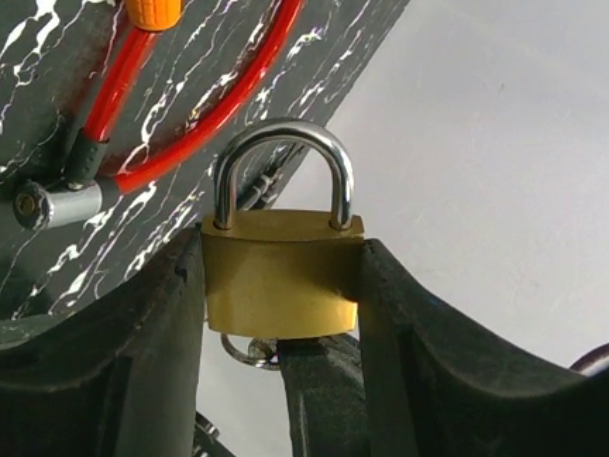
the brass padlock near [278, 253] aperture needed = 4 cm.
